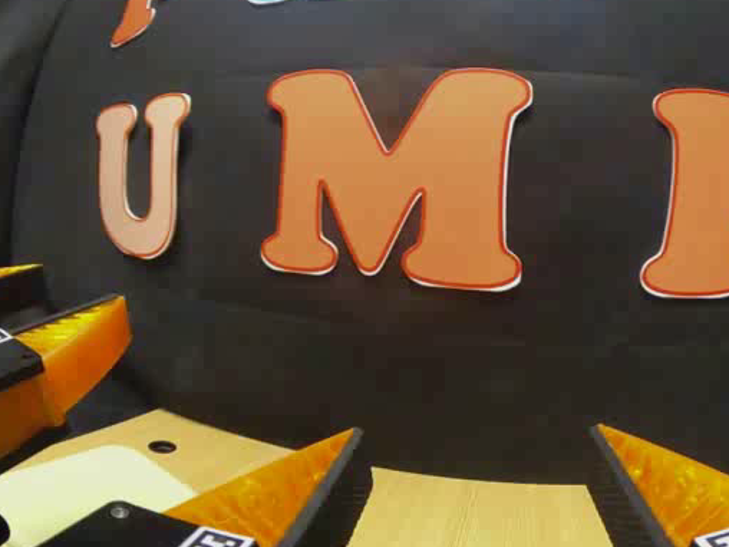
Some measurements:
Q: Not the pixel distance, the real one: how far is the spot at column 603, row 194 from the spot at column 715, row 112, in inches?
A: 8 in or so.
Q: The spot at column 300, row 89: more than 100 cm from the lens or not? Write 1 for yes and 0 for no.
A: 0
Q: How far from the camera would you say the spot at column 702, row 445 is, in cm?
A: Depth: 49 cm.
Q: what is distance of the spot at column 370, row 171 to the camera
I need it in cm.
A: 56 cm or so.
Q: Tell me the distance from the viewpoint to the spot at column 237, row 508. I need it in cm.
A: 10 cm or so.
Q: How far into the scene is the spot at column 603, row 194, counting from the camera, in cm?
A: I'd estimate 48 cm.
